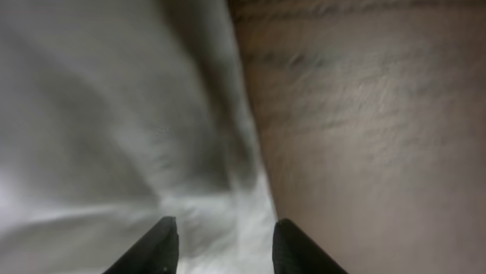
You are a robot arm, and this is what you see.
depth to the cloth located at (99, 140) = 0.10 metres
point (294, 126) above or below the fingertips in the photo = Above
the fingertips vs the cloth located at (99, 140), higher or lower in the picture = Lower
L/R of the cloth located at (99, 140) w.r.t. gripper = Left
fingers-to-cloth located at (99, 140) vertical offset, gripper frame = 0.03 metres up
